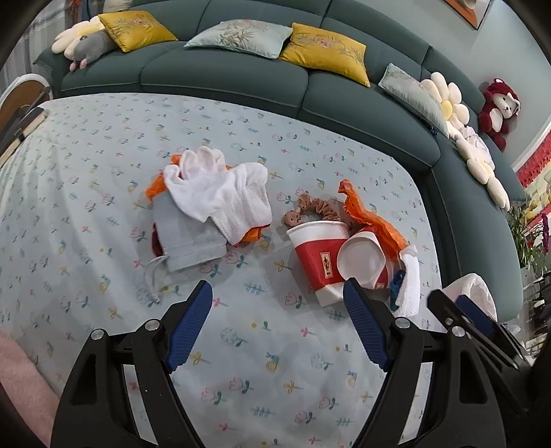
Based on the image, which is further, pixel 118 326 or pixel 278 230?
pixel 278 230

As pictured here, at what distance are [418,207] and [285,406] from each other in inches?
16.27

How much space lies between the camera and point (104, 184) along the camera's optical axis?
225 mm

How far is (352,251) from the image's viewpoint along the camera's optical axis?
202 mm

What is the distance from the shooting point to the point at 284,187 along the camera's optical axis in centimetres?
29.7

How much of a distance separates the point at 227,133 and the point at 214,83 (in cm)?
50.1

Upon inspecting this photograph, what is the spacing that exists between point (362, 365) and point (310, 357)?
0.229ft

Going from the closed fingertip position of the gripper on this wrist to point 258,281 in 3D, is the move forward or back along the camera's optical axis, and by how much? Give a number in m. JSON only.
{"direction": "forward", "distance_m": 0.091}

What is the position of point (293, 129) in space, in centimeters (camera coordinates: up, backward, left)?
(18.3, -38.0, -3.3)

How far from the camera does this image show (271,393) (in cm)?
16.1

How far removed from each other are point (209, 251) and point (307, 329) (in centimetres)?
13.1

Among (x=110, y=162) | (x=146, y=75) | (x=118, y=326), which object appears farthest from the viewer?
(x=146, y=75)

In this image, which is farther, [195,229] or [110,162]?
[110,162]

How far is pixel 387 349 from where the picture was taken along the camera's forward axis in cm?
6.3

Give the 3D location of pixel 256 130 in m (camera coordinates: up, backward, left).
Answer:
(0.167, -0.353, 0.036)

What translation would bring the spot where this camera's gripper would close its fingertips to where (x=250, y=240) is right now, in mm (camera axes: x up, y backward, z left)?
(17, -100, 28)

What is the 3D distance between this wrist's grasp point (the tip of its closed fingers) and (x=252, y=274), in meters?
0.10

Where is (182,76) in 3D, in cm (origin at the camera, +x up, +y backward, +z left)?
(56.9, -61.1, 36.2)

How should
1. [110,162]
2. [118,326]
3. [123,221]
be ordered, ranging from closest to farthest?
1. [118,326]
2. [123,221]
3. [110,162]

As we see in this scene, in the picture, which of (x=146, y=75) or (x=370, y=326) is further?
(x=146, y=75)

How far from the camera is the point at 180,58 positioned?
60.4cm

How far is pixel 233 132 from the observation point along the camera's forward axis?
1.106 feet

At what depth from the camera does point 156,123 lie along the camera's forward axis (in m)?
0.31

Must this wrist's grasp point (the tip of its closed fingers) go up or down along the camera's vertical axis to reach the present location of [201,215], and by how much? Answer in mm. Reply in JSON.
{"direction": "up", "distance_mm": 42}

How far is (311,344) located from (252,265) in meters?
0.11

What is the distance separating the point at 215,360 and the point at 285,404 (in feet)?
0.28

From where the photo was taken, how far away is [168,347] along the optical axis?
0.210 feet
